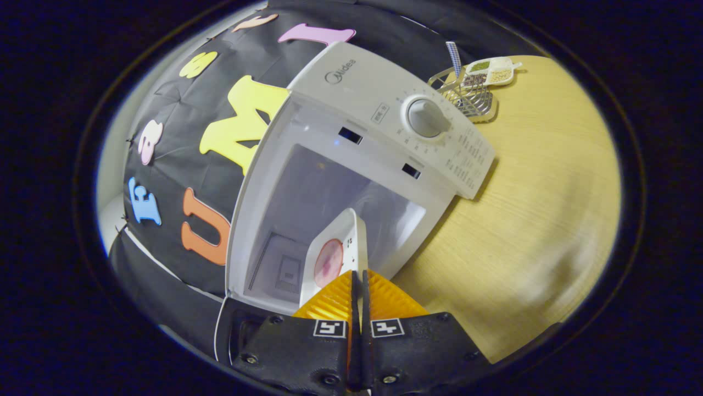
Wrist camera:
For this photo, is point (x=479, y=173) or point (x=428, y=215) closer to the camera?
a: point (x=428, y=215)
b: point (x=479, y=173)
b: point (x=479, y=173)
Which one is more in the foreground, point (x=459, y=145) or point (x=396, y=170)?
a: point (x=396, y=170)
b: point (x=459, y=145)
b: point (x=459, y=145)
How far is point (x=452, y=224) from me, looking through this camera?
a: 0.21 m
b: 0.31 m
a: 0.21 m
